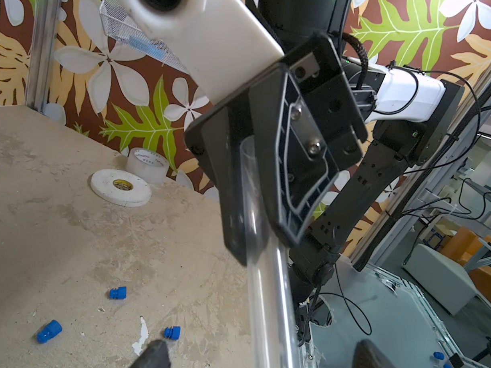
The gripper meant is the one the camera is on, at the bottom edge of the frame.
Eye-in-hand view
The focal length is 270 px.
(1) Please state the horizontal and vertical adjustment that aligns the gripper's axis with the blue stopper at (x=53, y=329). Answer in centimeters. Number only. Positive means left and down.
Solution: (+23.8, +17.2)
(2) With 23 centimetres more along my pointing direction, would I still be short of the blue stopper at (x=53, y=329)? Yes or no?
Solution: no
